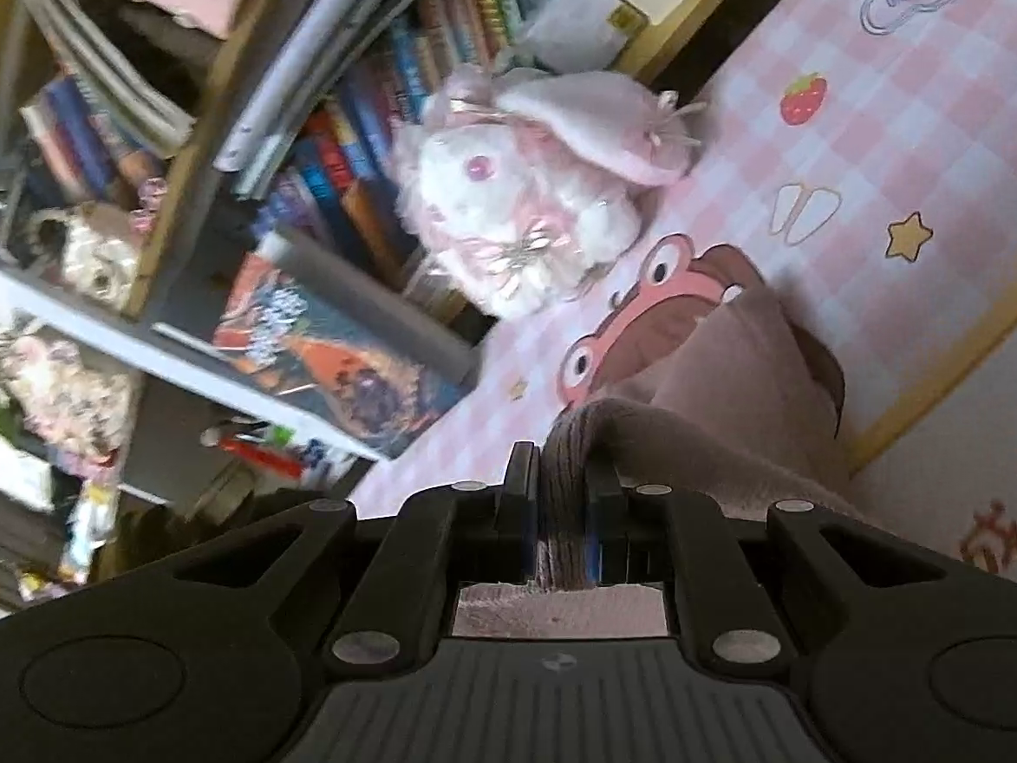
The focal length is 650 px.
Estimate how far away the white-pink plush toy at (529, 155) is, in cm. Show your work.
Real size ≈ 17.7 cm
Opposite edges: (450, 76), (624, 251)
Apparent size = √((624 − 450)² + (251 − 76)²) = 247 px
Depth = focal length × real size ÷ apparent size = 650 × 17.7 ÷ 247 = 46.6 cm
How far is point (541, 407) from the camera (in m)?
0.48
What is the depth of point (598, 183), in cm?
43.8
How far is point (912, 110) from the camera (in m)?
0.29
